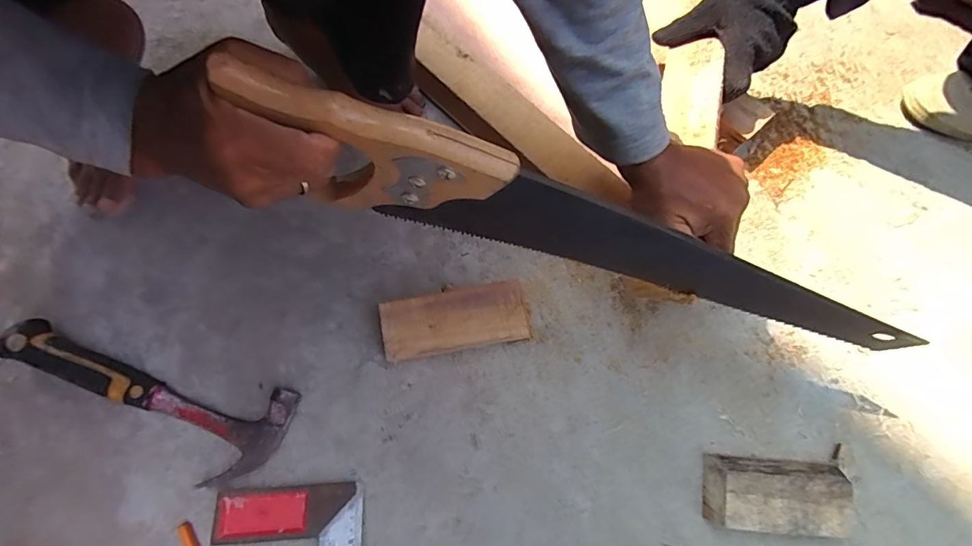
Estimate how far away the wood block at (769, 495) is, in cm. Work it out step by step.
Endpoints: (701, 491), (853, 502)
Physical size ≈ 13.6 cm
Size in the image = √((853 − 701)² + (502 − 491)²) = 152 px
Focal length ≈ 450 px
Distance = focal length × physical size / size in the image = 450 × 13.6 / 152 = 40.3 cm
